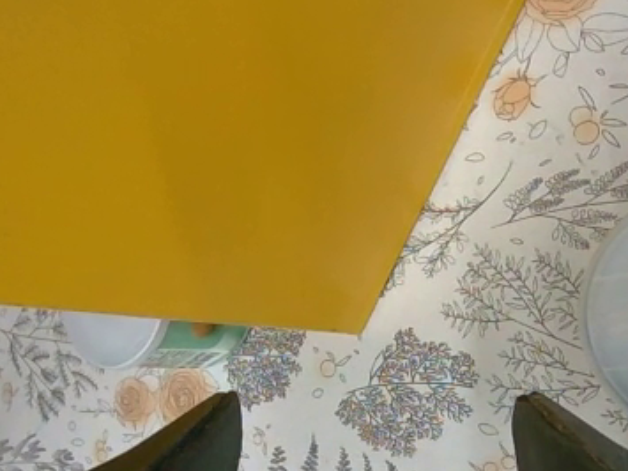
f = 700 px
ok so the point at (510, 319) and the point at (92, 29), which one is further away from the camera in this shot -> the point at (510, 319)
ok so the point at (213, 135) and the point at (469, 179), which one is further away from the camera in this shot -> the point at (469, 179)
ok so the point at (425, 277) and the point at (213, 151), which one is further away from the camera in this shot -> the point at (425, 277)
The point at (609, 73) is how far from the camera? -> 0.291m
